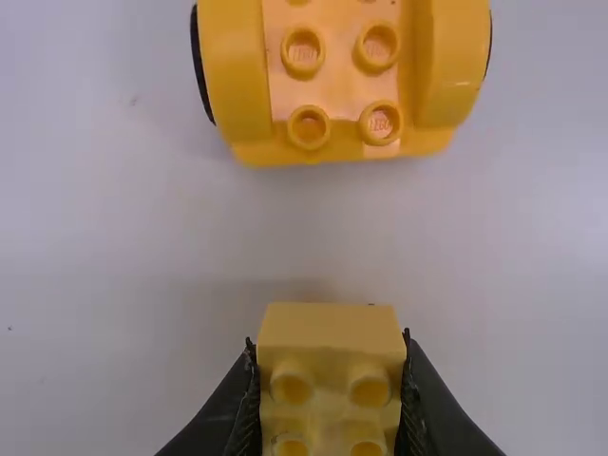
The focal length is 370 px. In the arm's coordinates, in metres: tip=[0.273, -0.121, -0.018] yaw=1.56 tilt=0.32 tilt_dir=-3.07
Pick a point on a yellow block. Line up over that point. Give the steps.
Yellow block: at (332, 328)
Going straight down, the gripper lands at: (314, 366)
Gap right in the picture ~ 0.005 m
Gap up in the picture ~ 0.014 m
Picture right, in the arm's axes = (cos(yaw), sin(yaw)) = (cos(1.56), sin(1.56)) = (0.011, 1.000)
Picture up, in the arm's axes = (-sin(yaw), cos(yaw)) = (-1.000, 0.011)
Move = gap right * picture right + gap up * picture up = 0.005 * (0.011, 1.000) + 0.014 * (-1.000, 0.011) = (-0.014, 0.005) m
Target = tip + move = (0.273, -0.121) + (-0.014, 0.005) = (0.259, -0.116) m
Length of the move = sqrt((-0.014)**2 + 0.005**2) = 0.015 m
Lined up before the move (within 0.02 m)? 0.015 < 0.02, so yes
